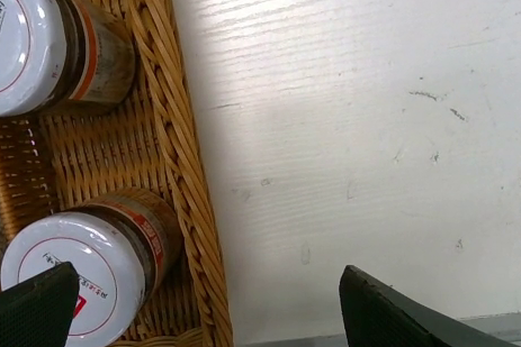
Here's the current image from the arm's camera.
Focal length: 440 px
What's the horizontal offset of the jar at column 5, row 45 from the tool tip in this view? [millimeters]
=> Something like 79 millimetres to the left.
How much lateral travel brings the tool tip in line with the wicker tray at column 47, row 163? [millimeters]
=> It's 106 millimetres to the left.
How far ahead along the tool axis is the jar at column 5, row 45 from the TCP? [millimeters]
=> Around 77 millimetres to go.
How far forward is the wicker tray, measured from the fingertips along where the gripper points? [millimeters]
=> I'd say 121 millimetres.
